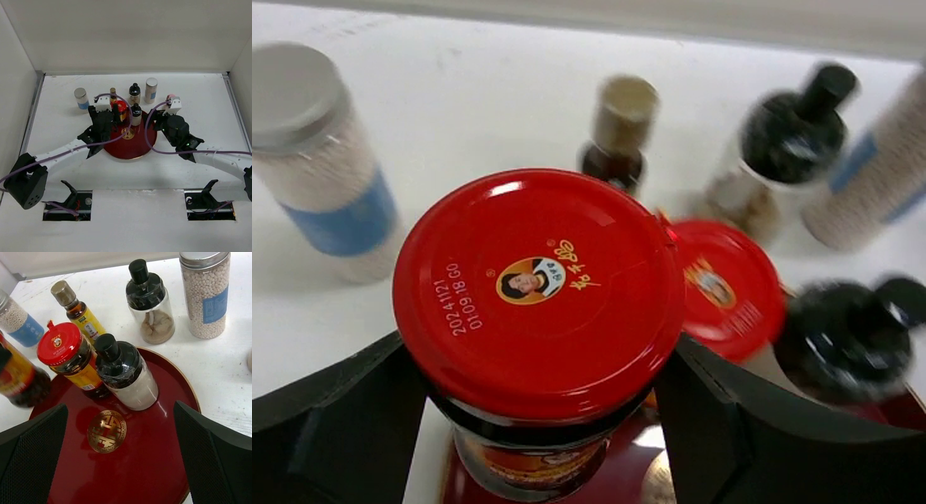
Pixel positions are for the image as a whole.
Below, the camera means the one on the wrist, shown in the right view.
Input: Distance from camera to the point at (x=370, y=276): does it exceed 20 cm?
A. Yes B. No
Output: A. Yes
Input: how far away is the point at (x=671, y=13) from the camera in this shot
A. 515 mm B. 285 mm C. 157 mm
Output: A. 515 mm
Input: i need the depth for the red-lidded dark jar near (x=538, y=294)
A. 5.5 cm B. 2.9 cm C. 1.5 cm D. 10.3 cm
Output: D. 10.3 cm
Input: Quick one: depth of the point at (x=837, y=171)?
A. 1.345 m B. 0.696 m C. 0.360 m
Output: C. 0.360 m
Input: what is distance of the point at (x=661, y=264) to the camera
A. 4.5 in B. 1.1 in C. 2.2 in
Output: A. 4.5 in
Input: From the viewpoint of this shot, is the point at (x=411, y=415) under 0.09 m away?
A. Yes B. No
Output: B. No
